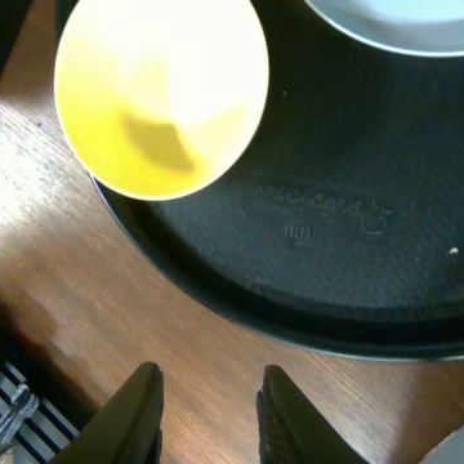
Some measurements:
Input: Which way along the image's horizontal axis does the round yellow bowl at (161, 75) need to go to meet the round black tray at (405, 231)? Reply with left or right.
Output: right
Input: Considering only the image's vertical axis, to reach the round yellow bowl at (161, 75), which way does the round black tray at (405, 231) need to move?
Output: up
